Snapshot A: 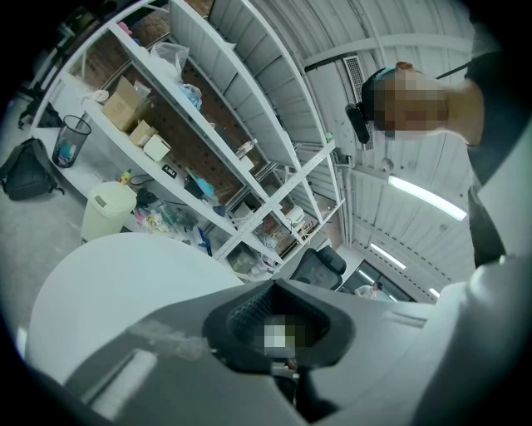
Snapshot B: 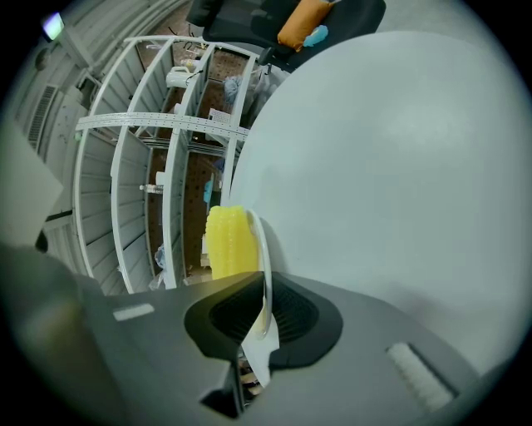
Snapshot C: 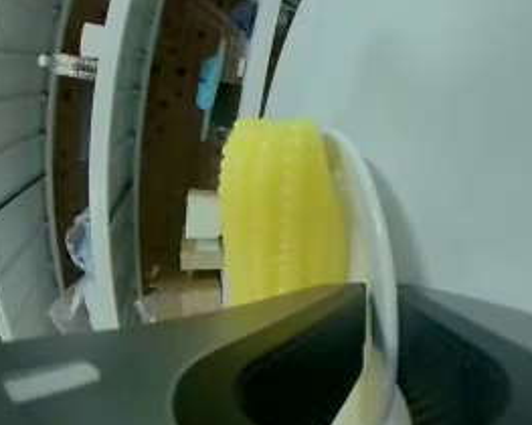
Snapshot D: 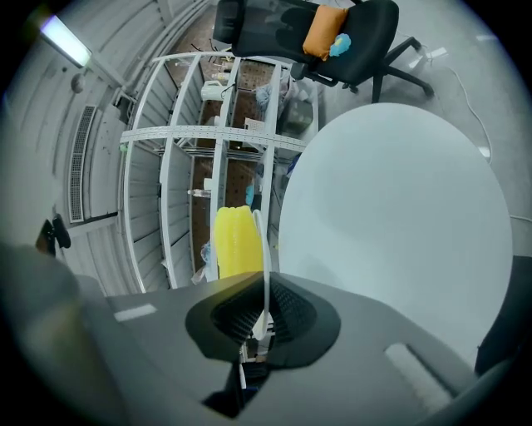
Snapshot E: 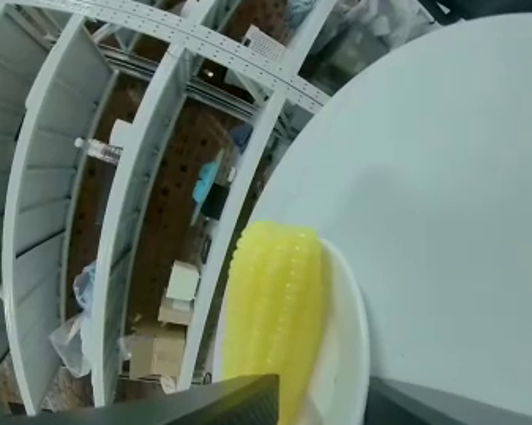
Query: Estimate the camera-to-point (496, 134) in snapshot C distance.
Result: 0.07 m
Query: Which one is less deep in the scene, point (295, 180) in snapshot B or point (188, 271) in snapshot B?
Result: Point (295, 180) in snapshot B
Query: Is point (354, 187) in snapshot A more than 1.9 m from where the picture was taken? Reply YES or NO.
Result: YES
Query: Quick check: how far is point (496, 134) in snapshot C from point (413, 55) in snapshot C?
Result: 0.05 m
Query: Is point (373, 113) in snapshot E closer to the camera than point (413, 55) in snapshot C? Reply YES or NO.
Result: NO
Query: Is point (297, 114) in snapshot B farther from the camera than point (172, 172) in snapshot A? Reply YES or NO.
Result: NO
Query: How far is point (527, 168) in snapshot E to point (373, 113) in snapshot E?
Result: 0.12 m
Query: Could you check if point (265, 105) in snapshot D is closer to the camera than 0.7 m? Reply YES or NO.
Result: NO
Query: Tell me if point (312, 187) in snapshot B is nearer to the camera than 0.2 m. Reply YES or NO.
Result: YES
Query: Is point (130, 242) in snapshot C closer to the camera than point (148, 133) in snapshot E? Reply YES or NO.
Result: NO
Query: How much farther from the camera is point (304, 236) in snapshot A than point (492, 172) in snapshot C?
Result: 1.86 m
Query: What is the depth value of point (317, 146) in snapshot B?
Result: 0.08 m
